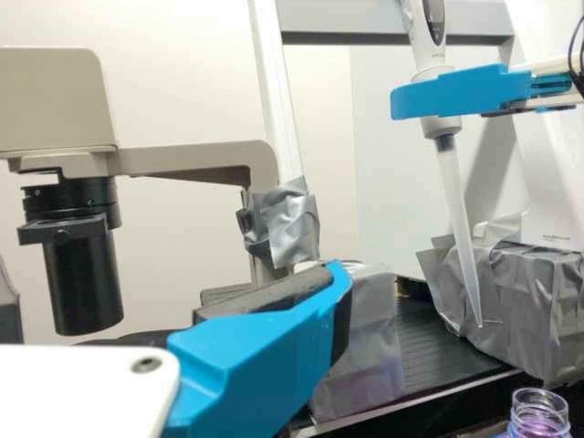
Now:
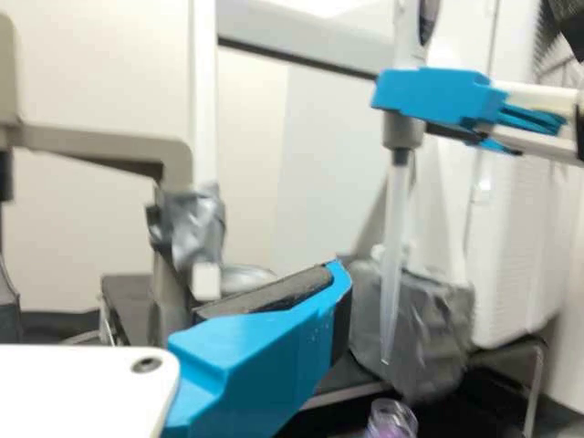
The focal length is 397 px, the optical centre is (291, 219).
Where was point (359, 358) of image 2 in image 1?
[478, 345]
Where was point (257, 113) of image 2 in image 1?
[320, 110]
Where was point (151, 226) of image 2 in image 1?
[245, 231]
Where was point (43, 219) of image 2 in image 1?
[142, 245]
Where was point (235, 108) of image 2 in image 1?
[298, 109]
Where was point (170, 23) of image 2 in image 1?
[225, 40]
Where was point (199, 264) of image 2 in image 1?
[298, 263]
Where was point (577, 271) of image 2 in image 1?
out of view
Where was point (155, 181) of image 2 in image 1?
[243, 186]
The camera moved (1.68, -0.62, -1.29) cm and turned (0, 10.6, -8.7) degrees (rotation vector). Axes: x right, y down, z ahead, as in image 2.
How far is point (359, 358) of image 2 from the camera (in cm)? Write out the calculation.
In image 1: (478, 345)
Lens distortion: small
Without the rotation = (478, 345) rotated by (0, -10.6, 8.7) degrees = (375, 357)
Shift in x = 375 - 359 = 16 px
Pixels from centre = 375 - 291 = 84 px
Depth = (focal length · move right - pixels from centre · move ahead) / shift = (397 · 1.68 - 84 · (-1.29)) / 16 = (666.96 - (-108.36)) / 16 = 775.32 / 16 = 48.5 cm
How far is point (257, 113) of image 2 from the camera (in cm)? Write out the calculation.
In image 1: (320, 110)
Lens distortion: small
Without the rotation = (320, 110) rotated by (0, -10.6, 8.7) degrees = (263, 110)
Shift in x = 263 - 257 = 6 px, too small to triangulate
Estimated depth ≈ 113.3 cm
